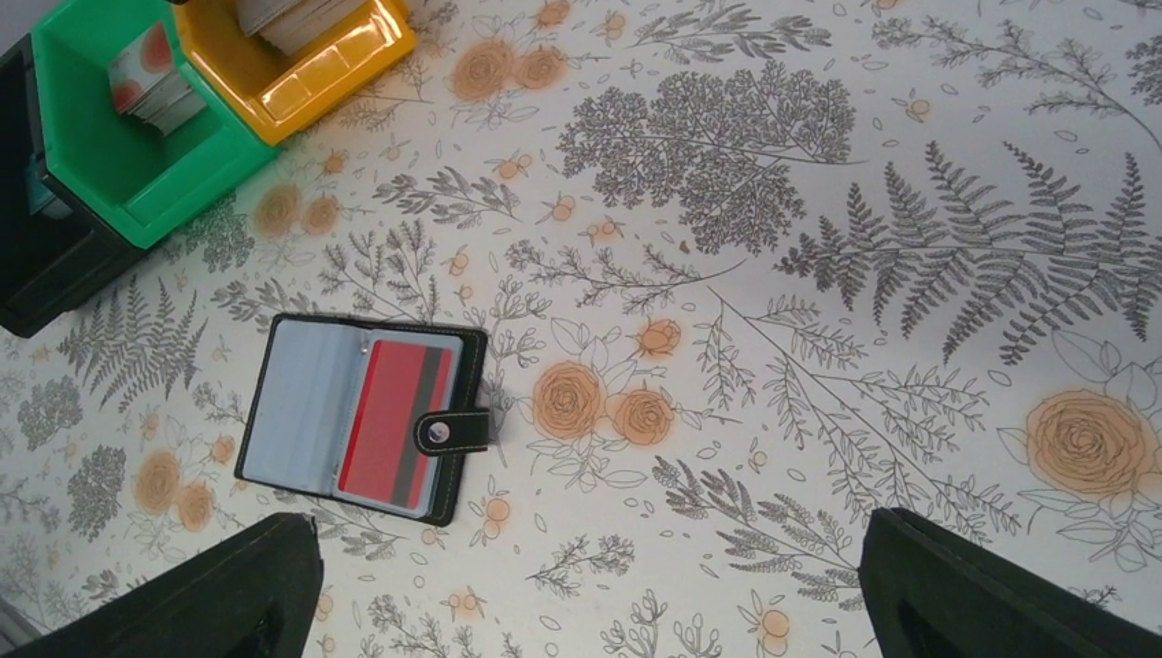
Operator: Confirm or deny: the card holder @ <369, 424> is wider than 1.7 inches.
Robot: Yep
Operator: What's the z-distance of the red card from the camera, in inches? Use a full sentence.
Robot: Relative to the camera, the red card sits at a depth of 12.7 inches.
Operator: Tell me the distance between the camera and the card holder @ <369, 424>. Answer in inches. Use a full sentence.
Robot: Relative to the camera, the card holder @ <369, 424> sits at a depth of 12.8 inches.
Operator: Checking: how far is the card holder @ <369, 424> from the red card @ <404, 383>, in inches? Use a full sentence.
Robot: Measured point to point, the card holder @ <369, 424> and the red card @ <404, 383> are 1.2 inches apart.
